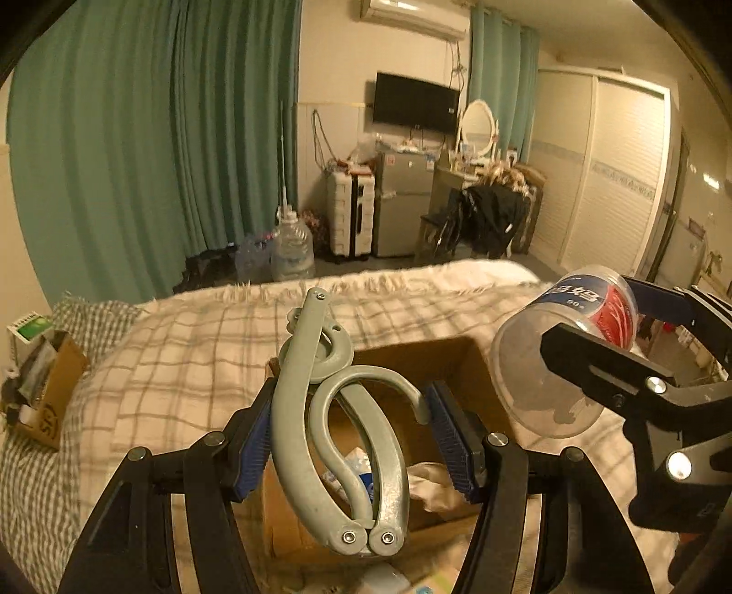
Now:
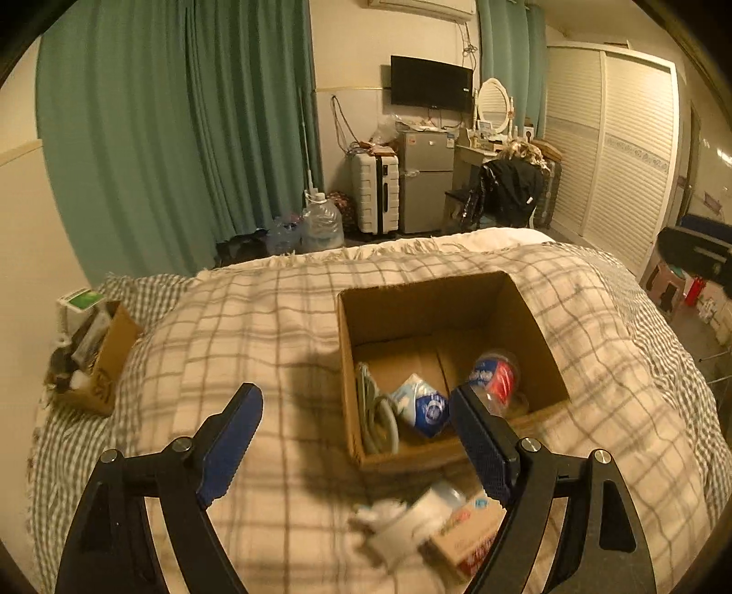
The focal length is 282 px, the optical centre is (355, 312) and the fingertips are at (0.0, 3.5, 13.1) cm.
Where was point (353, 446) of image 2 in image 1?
[271, 545]
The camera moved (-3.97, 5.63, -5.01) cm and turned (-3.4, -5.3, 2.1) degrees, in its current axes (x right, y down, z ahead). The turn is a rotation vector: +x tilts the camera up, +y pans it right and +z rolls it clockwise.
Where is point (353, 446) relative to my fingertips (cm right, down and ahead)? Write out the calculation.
Same point in image 1: (271, 545)
Lens distortion: too large to triangulate
Depth by eye ≈ 21.0 cm
Right of the camera ≈ -0.1 cm
Down from the camera ≈ 10.8 cm
Offset = (right, down, depth) − fingertips = (-0.1, 10.8, 21.0) − (0.0, 3.5, 13.1) = (-0.1, 7.3, 7.9) cm
Would the fingertips close on that exact spot? no
